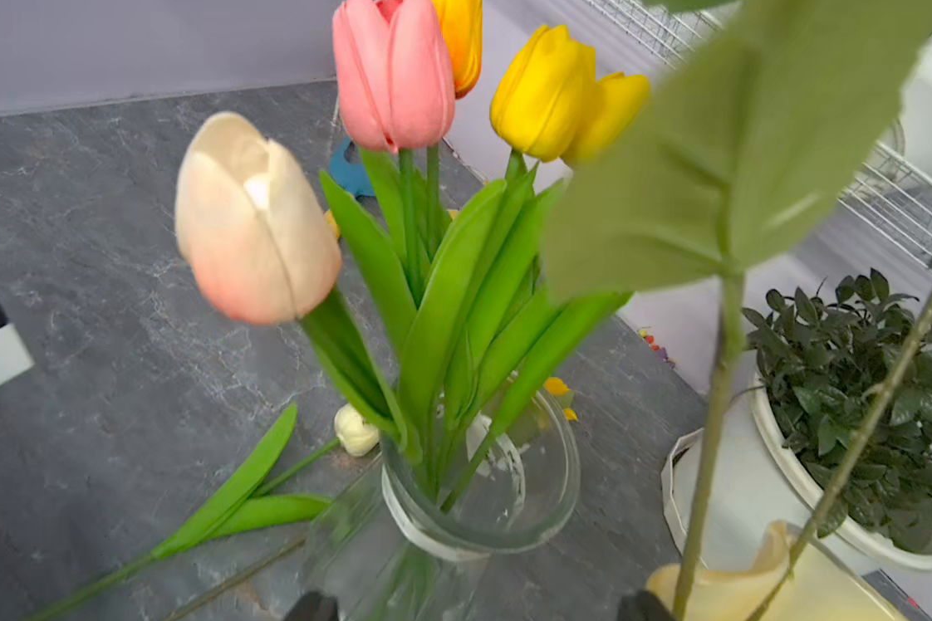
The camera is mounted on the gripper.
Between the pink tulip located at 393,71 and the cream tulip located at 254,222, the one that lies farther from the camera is the pink tulip.
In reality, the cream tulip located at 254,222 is thirty-three millimetres wide.
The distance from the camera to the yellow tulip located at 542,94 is two hundred seven millimetres.
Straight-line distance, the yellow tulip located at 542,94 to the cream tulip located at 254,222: one hundred twenty-six millimetres.
